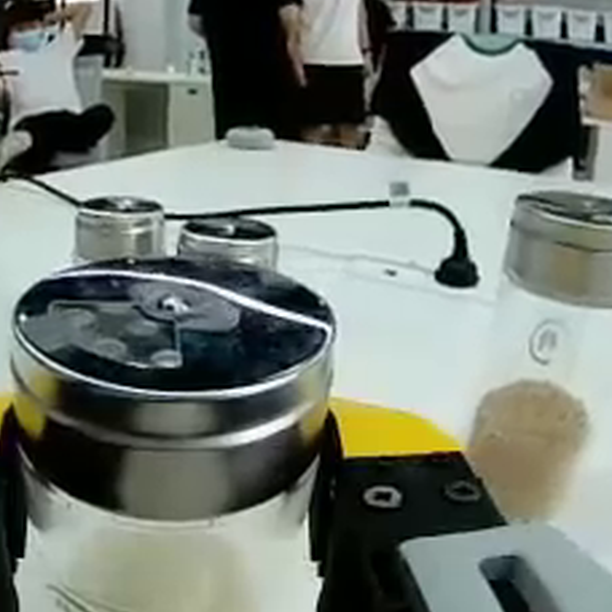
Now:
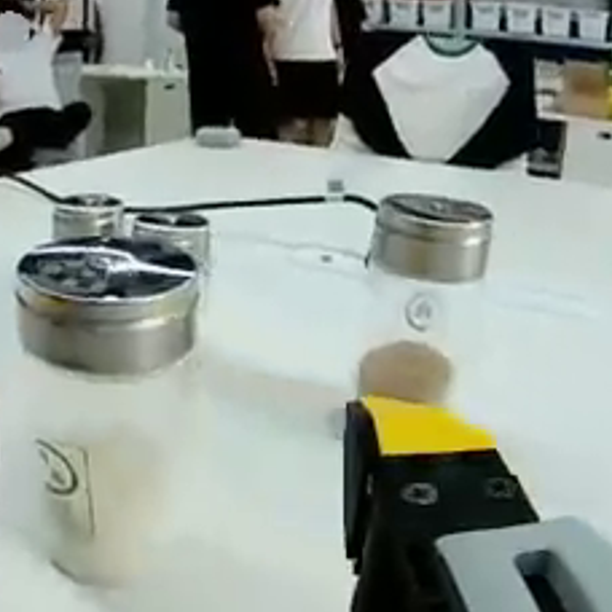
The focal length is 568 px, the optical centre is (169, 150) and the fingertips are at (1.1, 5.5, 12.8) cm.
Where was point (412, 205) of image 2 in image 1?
[557, 204]
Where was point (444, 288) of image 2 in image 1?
[585, 312]
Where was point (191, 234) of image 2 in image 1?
[259, 247]
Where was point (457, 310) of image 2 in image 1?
[591, 339]
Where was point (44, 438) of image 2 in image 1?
[59, 586]
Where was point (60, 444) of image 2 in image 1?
[84, 600]
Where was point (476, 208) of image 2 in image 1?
out of view
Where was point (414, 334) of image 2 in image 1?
[537, 369]
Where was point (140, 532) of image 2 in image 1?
out of view
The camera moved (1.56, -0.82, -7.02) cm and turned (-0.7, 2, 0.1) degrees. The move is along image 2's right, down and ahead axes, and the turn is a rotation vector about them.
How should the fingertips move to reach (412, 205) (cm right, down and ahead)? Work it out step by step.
Same point in image 1: (557, 204)
Lens distortion: too large to triangulate
Depth by eye ≈ 22.9 cm
Right of the camera ≈ 10.5 cm
Down from the camera ≈ 2.4 cm
From the fingertips = (right, down, depth) - fingertips = (10.5, 2.4, 22.9) - (1.1, 5.5, 12.8) = (9.4, -3.1, 10.1) cm
Between the fingers? no
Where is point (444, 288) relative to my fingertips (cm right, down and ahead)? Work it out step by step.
Same point in image 1: (585, 312)
Lens distortion: too large to triangulate
Depth by eye ≈ 20.5 cm
Right of the camera ≈ 11.1 cm
Down from the camera ≈ 5.6 cm
From the fingertips = (right, down, depth) - fingertips = (11.1, 5.6, 20.5) - (1.1, 5.5, 12.8) = (10.0, 0.1, 7.7) cm
Between the fingers? no
